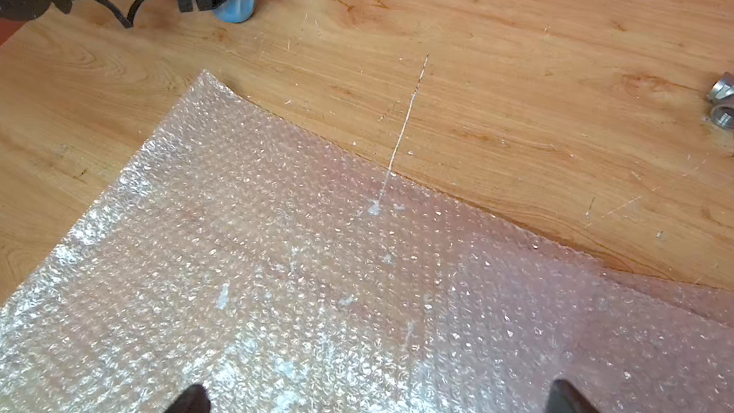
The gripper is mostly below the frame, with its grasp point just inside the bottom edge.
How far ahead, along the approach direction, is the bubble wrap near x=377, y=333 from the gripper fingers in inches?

About 6.4 inches

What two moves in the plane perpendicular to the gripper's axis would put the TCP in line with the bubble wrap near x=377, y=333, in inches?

Left: 0.1 inches; down: 6.0 inches

